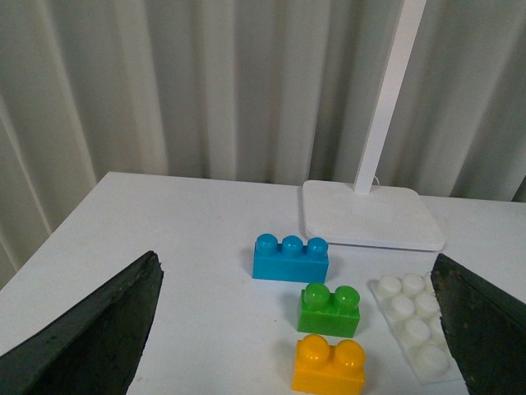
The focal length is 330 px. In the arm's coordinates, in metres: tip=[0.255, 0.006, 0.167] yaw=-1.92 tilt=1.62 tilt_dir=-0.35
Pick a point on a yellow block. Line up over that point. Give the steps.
Yellow block: pixel (329, 365)
Spot straight below the gripper: below the image
Offset right in the image ≈ 0.057 m
Offset up in the image ≈ 0.115 m
Image right, in the arm's axes = (cos(yaw), sin(yaw)) = (cos(-1.92), sin(-1.92)) = (-0.342, -0.940)
Image up, in the arm's axes = (-sin(yaw), cos(yaw)) = (0.940, -0.342)
Move = offset right × image right + offset up × image up = 0.057 × (-0.342, -0.940) + 0.115 × (0.940, -0.342) = (0.089, -0.093) m
Goal = tip + move = (0.255, 0.006) + (0.089, -0.093) = (0.344, -0.087) m
Length of the move = √(0.089² + (-0.093)²) = 0.129 m
Already lined up (within 0.02 m)? 0.129 ≥ 0.02, so no
